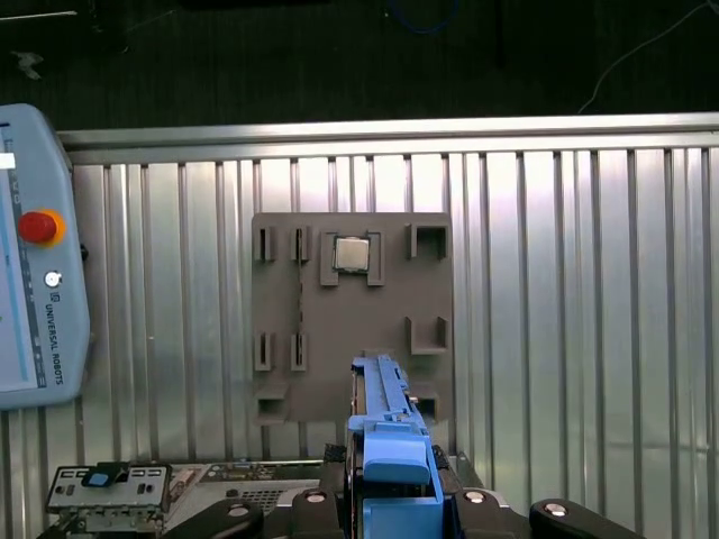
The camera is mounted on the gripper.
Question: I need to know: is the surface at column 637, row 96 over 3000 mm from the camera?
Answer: No

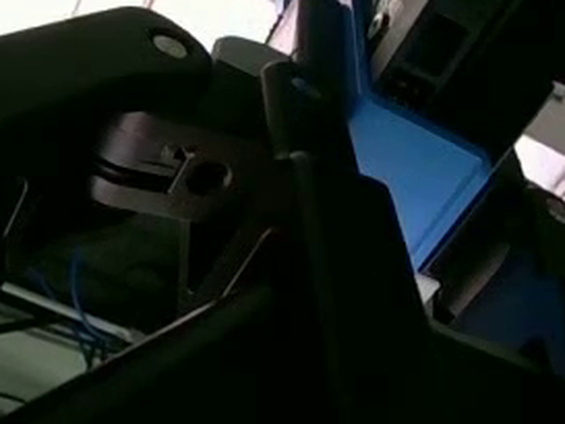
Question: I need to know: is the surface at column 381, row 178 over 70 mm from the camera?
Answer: Yes

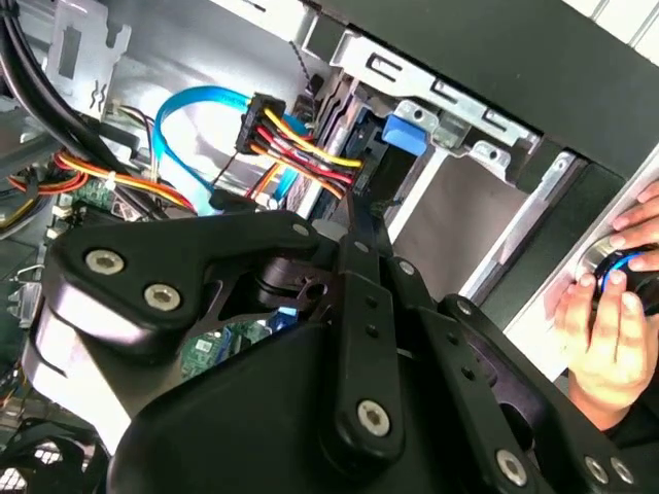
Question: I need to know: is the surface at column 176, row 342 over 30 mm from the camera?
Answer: Yes

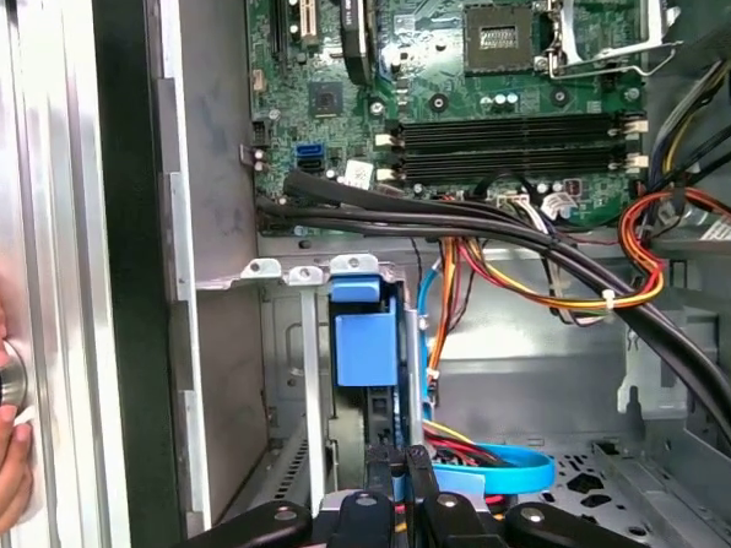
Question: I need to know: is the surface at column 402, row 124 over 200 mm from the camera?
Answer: Yes

